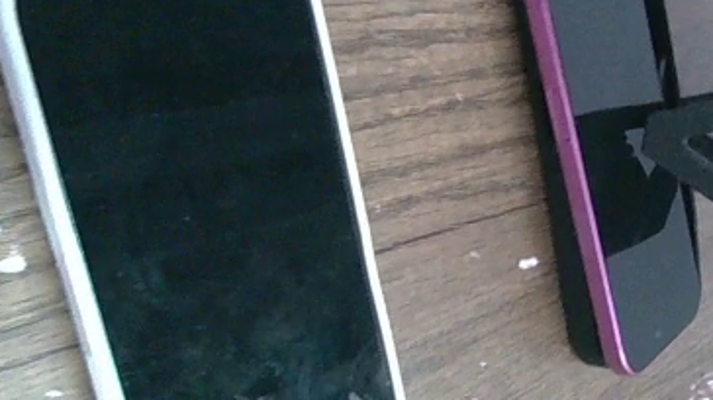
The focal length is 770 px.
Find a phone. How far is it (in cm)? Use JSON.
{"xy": [171, 75], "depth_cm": 17.5}
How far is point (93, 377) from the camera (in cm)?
16.8
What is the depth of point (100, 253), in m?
0.17
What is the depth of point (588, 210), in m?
0.26
